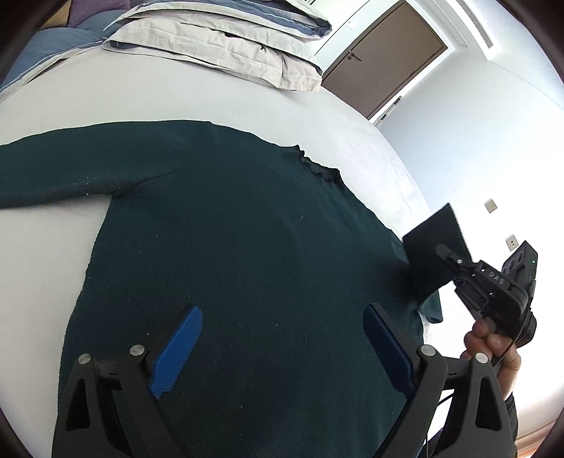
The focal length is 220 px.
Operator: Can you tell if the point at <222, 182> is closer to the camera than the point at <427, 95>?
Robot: Yes.
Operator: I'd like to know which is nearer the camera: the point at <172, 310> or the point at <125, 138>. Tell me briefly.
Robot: The point at <172, 310> is the nearer one.
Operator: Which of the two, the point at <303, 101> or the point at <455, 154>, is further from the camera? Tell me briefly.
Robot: Looks like the point at <455, 154>.
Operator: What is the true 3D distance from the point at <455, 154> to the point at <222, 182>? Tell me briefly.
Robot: Roughly 2102 millimetres.
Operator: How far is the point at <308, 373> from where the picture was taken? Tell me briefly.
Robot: Looks like 173 millimetres.
